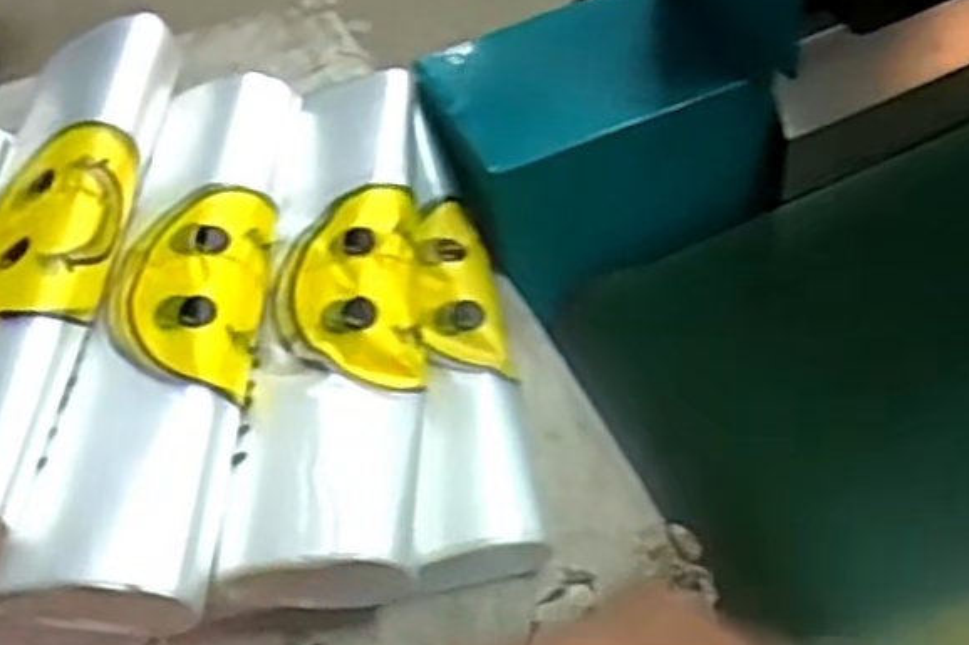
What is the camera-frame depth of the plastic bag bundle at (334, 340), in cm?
56.5
